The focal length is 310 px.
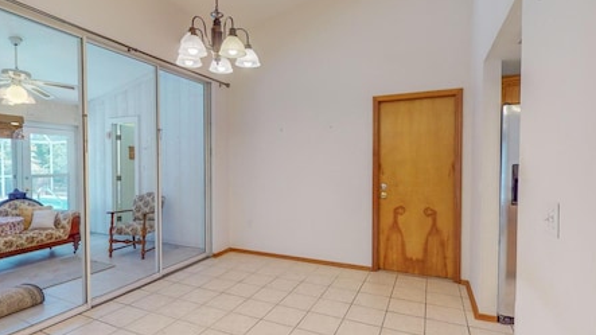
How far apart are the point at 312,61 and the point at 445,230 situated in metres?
2.53

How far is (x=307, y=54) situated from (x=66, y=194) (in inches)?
121

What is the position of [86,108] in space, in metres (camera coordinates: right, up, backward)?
(-1.86, 0.52, -2.61)

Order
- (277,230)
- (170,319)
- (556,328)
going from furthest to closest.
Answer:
(277,230) > (170,319) > (556,328)

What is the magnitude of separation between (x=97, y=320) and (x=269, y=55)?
11.5 ft

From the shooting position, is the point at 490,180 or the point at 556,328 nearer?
the point at 556,328

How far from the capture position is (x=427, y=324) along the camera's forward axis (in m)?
2.56

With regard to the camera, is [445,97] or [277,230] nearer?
[445,97]

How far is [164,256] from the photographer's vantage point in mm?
3980

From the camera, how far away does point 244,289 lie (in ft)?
10.4

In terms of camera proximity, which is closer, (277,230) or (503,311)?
(503,311)

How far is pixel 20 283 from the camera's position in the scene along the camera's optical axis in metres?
2.89

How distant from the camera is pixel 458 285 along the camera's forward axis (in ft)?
11.1

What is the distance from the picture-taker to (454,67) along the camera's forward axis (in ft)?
11.3

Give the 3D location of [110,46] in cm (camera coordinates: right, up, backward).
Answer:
(-176, 113, -281)

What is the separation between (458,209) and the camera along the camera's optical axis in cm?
345

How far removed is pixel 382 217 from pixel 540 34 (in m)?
2.68

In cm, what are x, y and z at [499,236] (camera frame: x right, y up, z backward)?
(163, -56, -268)

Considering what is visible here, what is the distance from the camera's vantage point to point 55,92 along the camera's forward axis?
8.47ft

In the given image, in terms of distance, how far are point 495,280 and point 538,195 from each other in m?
1.73

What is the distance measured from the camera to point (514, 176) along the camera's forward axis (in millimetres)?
2640

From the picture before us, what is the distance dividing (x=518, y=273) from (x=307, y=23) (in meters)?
3.53

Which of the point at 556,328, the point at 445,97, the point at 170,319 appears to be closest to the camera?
the point at 556,328
